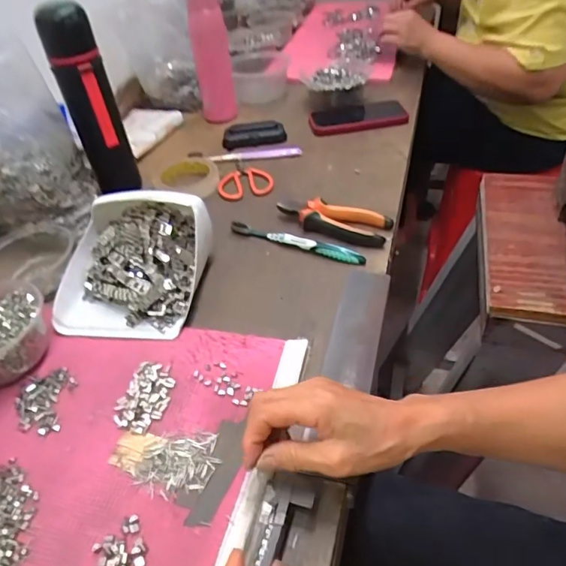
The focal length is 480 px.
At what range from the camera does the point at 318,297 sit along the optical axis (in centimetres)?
54.0

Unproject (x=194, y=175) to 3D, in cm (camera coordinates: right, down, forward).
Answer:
(-14.1, -17.1, 76.6)

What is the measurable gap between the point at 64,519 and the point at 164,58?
2.801ft

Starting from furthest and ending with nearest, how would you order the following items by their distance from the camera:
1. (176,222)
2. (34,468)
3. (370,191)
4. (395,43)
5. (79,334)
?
(395,43) → (370,191) → (176,222) → (79,334) → (34,468)

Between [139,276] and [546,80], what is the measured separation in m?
0.839

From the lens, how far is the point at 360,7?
141.4 centimetres

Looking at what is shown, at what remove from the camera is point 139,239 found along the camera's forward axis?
0.554 metres

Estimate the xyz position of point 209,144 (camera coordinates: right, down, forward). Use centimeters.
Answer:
(-13.1, -24.6, 85.7)

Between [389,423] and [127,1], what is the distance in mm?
884

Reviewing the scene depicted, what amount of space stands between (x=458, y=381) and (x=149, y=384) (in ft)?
1.340

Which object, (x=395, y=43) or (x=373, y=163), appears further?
(x=395, y=43)

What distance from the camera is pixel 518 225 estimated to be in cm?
66.3

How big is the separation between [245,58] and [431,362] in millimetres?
802

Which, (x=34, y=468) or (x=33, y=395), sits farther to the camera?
(x=33, y=395)

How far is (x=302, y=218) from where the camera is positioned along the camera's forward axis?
2.084ft

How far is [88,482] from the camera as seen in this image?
39.7 cm

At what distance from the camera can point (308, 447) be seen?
34.4 centimetres

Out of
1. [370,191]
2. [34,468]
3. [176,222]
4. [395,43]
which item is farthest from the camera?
[395,43]

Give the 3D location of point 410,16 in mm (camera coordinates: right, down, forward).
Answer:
(254, -532, 962)

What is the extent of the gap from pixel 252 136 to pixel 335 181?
18.4cm

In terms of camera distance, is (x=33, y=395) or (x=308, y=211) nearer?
(x=33, y=395)

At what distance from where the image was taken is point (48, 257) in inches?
24.56

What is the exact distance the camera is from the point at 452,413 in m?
0.355
